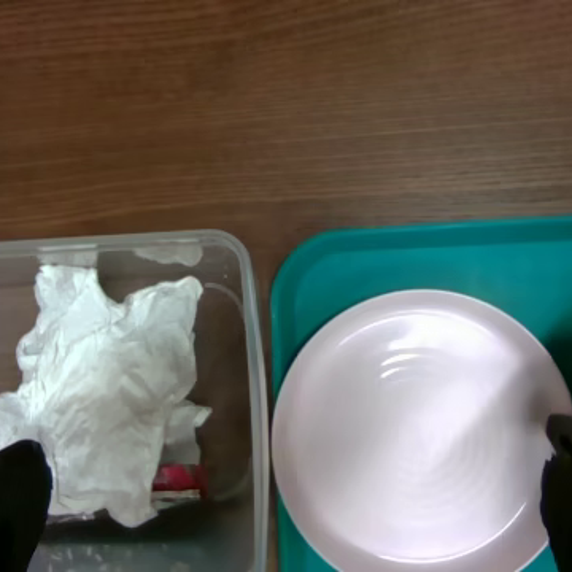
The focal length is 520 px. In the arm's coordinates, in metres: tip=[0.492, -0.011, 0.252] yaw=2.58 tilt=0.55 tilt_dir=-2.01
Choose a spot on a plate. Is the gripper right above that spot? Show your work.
Plate: pixel (421, 391)
Where the gripper would land: (325, 373)
Error right in the image: about 0.063 m
Error up in the image: about -0.011 m
Image right, in the arm's axes = (cos(yaw), sin(yaw)) = (cos(2.58), sin(2.58)) = (-0.846, 0.533)
Image up, in the arm's axes = (-sin(yaw), cos(yaw)) = (-0.533, -0.846)
Move = error right * image right + error up * image up = 0.063 * (-0.846, 0.533) + (-0.011) * (-0.533, -0.846) = (-0.047, 0.043) m
Target = tip + move = (0.492, -0.011) + (-0.047, 0.043) = (0.445, 0.032) m
Length of the move = sqrt((-0.047)^2 + 0.043^2) = 0.064 m
Lined up (within 0.02 m)? 0.064 >= 0.02, so no
